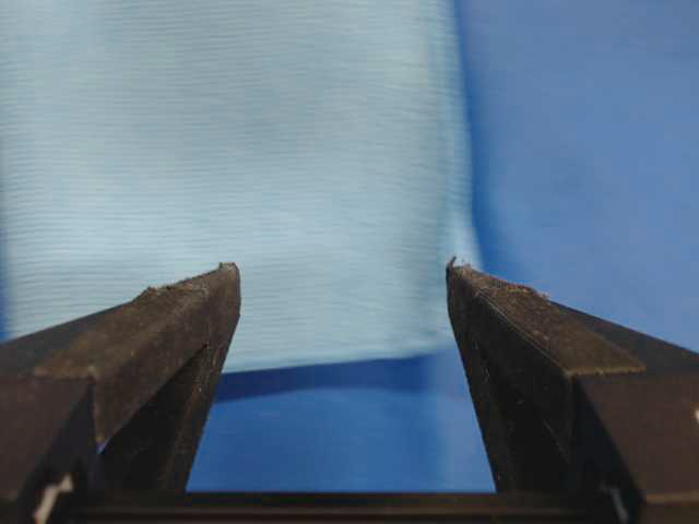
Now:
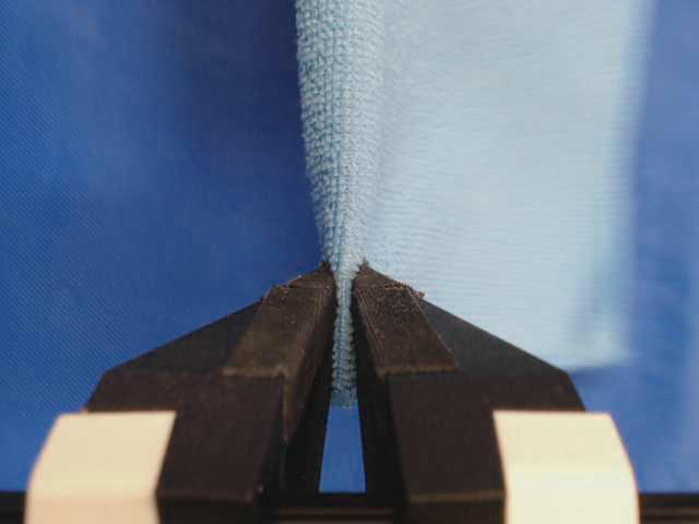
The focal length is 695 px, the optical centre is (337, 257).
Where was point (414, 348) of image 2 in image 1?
on the gripper
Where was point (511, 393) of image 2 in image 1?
on the gripper
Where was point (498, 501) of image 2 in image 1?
out of view
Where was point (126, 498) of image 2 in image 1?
out of view
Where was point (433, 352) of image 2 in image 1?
on the gripper
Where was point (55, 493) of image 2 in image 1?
out of view
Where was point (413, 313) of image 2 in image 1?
on the gripper
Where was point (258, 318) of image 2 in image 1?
on the gripper
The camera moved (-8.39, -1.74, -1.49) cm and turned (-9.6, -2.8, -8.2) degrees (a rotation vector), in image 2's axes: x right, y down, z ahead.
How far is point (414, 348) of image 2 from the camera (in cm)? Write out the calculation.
In image 1: it moves with the camera, so can't triangulate
Depth ≈ 9.1 cm
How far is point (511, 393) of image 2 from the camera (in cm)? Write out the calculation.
In image 1: it moves with the camera, so can't triangulate
Depth ≈ 7.5 cm
